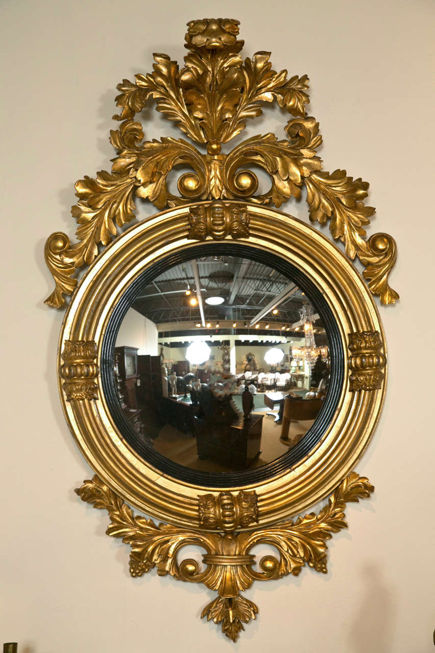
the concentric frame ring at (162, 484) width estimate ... 0.7 metres.
